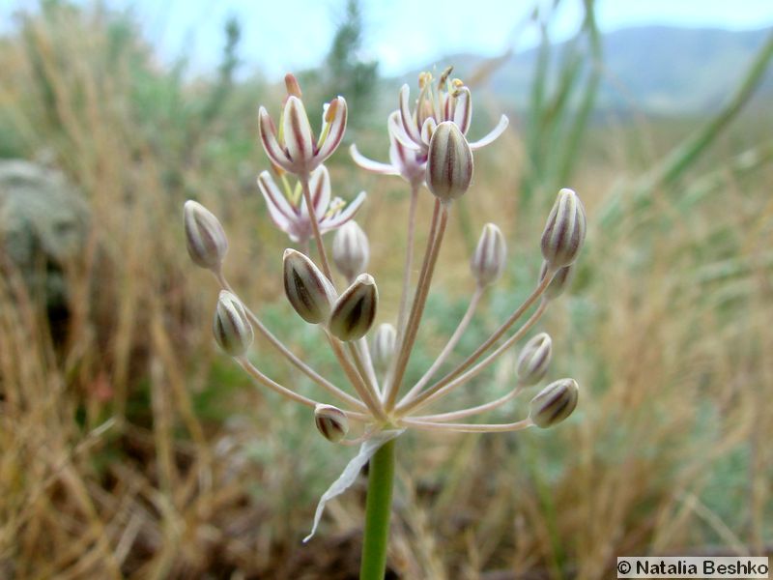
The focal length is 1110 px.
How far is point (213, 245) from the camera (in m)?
0.11
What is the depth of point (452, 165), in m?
0.10
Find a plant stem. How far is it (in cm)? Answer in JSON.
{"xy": [447, 345], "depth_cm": 11.5}
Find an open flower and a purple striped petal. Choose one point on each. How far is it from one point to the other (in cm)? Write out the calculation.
Open flower: at (439, 112), depth ≈ 11.4 cm
Purple striped petal: at (298, 134), depth ≈ 10.9 cm
Offset across the image ≈ 1.4 cm
Depth offset = 11.4 - 10.9 = 0.5 cm
Distance = √(offset across the image² + depth offset²) = √(1.4² + 0.5²) = 1.5 cm
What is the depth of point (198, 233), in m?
0.11
